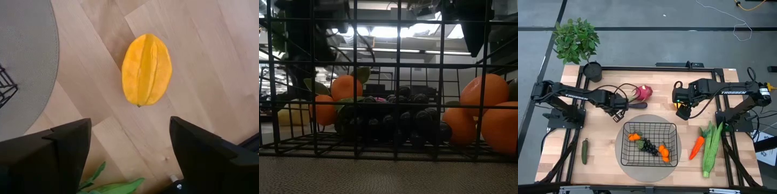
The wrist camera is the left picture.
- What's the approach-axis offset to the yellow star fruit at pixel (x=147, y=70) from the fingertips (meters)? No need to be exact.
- The yellow star fruit at pixel (x=147, y=70) is 0.13 m ahead.
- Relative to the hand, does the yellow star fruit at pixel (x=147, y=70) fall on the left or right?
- Right, that's it.
